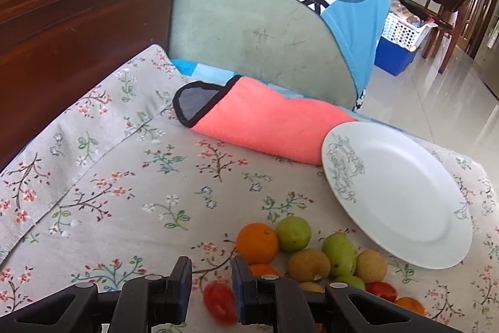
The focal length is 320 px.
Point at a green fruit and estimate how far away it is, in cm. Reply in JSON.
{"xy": [293, 230], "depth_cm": 22.4}
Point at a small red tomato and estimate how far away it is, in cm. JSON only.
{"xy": [217, 295], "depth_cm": 20.4}
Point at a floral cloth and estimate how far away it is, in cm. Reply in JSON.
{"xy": [116, 190], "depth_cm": 26.4}
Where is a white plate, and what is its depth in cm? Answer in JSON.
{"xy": [389, 184], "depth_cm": 31.1}
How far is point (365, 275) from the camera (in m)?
0.216
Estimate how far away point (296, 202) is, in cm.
28.1
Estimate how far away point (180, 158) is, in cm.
30.4
